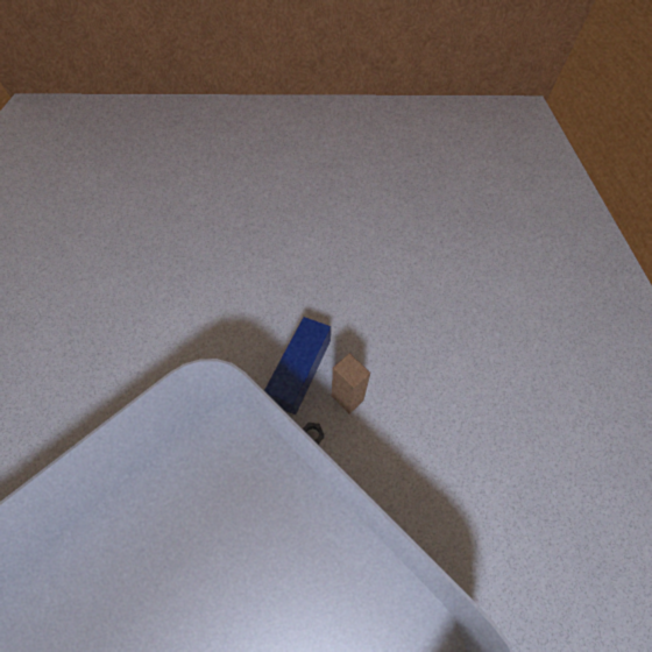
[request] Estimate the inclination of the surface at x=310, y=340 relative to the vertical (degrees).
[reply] 90°.
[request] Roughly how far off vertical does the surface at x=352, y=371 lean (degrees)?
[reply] 90°.
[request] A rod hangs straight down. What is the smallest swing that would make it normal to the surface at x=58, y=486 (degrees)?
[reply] 90°.
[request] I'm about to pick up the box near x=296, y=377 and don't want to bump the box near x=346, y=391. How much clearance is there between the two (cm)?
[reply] 2.5 cm.
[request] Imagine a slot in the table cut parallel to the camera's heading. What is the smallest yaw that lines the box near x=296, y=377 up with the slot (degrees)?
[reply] 22°.
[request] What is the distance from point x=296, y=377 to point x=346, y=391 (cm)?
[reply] 5.1 cm.
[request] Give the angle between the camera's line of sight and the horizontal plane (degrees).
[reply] 58°.
